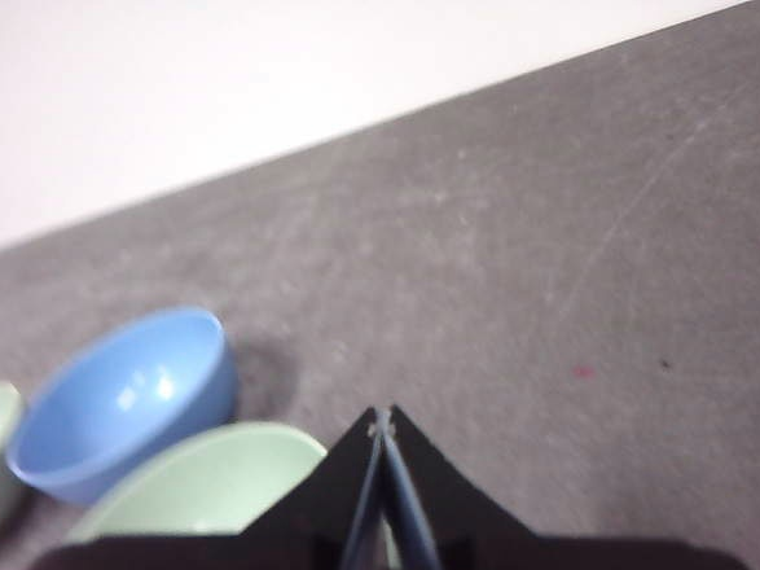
The side-to-side move that centers the gripper on the blue bowl at (x=128, y=400) is 6.8 inches to the left.
The distance from the camera to the blue bowl at (x=128, y=400) is 15.8 inches.
